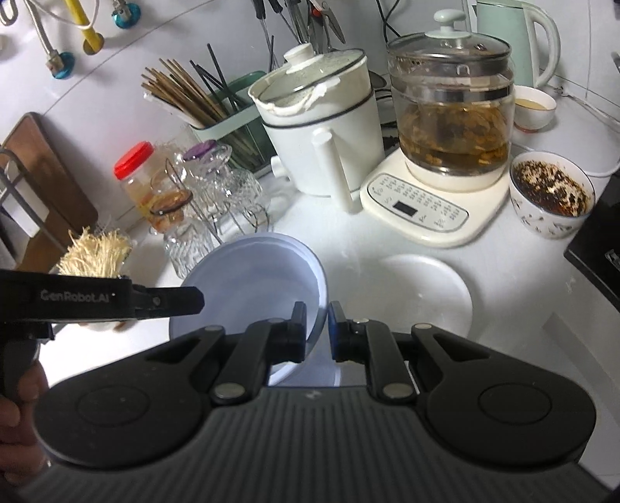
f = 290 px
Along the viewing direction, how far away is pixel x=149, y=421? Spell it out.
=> four centimetres
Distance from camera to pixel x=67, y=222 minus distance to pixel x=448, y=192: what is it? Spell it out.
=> nine centimetres
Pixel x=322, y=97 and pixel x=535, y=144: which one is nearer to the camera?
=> pixel x=322, y=97
